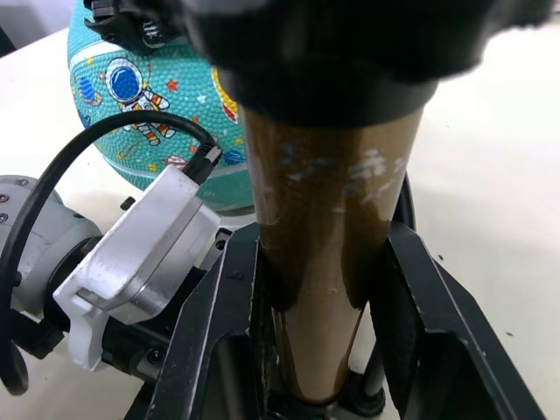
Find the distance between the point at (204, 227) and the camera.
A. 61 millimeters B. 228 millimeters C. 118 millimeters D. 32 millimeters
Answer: C
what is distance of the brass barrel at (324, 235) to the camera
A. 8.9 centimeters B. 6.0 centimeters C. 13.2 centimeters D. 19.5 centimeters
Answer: B
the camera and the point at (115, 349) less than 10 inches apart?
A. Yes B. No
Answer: A
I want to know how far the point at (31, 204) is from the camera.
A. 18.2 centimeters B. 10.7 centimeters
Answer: B
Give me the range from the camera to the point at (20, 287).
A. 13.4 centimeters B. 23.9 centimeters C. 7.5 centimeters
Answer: A
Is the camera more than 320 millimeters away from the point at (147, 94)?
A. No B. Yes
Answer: A
